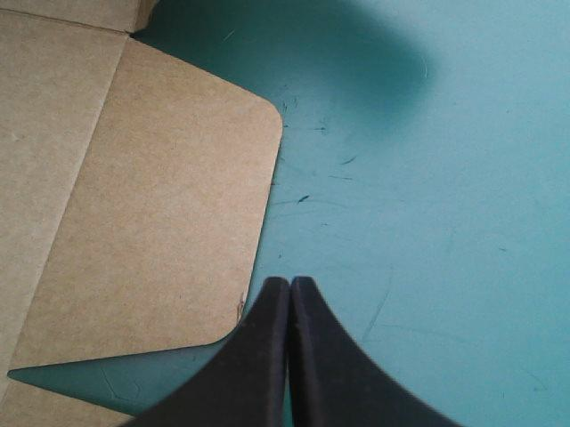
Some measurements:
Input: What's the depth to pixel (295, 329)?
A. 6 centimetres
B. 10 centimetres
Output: B. 10 centimetres
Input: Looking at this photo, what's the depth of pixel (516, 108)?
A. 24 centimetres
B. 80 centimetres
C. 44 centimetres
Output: A. 24 centimetres
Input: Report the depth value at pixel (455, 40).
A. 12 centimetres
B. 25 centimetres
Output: B. 25 centimetres
